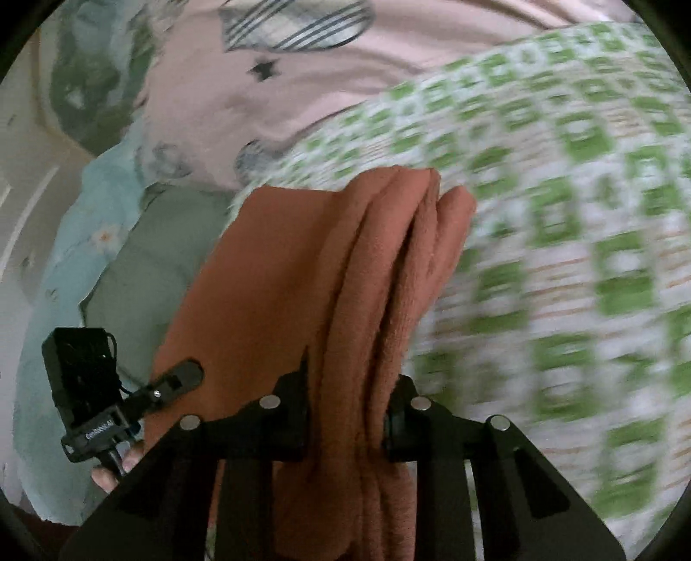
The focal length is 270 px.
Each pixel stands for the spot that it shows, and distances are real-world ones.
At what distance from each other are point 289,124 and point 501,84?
32.8 cm

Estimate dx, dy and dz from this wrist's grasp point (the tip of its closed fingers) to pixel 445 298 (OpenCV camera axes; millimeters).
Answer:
(70, -27, 46)

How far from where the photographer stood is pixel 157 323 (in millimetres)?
503

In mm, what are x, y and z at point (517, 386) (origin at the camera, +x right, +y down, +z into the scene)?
(89, 52, 108)

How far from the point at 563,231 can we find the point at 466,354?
97 mm

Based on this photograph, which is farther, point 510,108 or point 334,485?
point 510,108

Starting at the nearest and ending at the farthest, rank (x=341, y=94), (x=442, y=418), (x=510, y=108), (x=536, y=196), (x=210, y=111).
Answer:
(x=442, y=418), (x=536, y=196), (x=510, y=108), (x=341, y=94), (x=210, y=111)

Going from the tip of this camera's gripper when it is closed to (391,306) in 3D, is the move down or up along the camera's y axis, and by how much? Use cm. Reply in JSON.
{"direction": "up", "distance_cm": 2.9}

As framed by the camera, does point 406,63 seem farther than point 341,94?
No

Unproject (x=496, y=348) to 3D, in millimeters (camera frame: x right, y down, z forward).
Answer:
(86, 36, 128)

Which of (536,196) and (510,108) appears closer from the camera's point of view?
(536,196)

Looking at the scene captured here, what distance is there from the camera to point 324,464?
0.246 feet

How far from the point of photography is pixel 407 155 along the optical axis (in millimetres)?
241

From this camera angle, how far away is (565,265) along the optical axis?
4.33 inches

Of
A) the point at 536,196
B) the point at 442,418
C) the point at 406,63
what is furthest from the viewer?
the point at 406,63

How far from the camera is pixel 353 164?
11.61 inches

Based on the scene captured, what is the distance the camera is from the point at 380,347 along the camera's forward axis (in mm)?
91

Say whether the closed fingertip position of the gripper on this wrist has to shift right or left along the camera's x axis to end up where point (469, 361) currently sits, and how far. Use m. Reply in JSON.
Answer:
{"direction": "right", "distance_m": 0.073}

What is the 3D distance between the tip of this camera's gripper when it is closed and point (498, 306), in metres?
0.095

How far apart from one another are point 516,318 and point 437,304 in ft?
0.200

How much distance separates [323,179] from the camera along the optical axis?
329 mm

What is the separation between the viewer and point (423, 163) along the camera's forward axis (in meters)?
0.223

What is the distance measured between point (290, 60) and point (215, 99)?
0.157m

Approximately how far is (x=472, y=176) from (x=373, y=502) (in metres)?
0.213

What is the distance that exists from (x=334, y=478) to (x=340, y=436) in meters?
0.016

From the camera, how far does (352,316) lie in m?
0.092

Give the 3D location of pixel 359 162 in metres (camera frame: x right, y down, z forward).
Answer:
(0.020, -0.143, 0.288)
